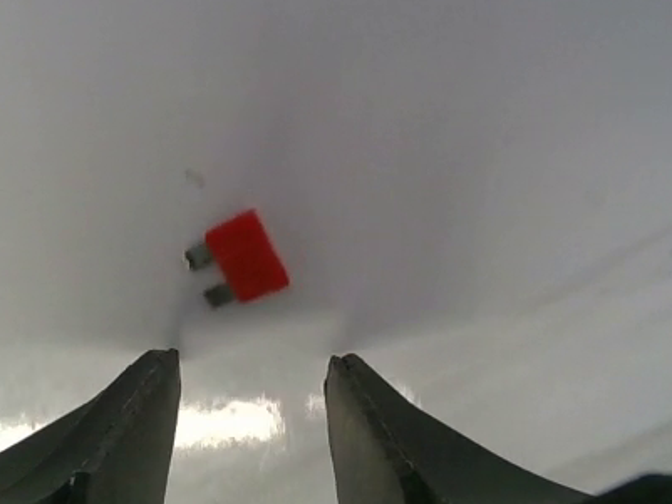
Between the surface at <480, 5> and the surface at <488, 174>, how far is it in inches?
That's roughly 1.4 inches.
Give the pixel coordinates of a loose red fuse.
<240, 258>
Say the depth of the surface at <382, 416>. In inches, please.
It's 4.0 inches away.
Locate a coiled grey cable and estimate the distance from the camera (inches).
I don't see a coiled grey cable.
